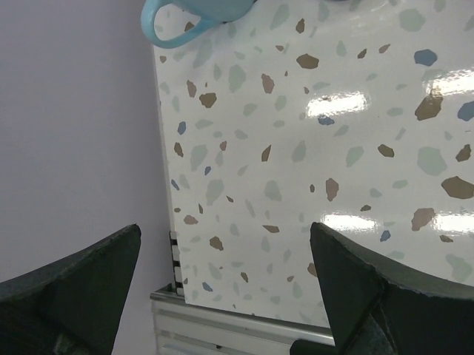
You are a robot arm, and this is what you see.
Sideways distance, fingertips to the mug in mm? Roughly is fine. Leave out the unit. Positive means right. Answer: -15
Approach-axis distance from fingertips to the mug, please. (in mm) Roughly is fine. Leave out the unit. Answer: 207
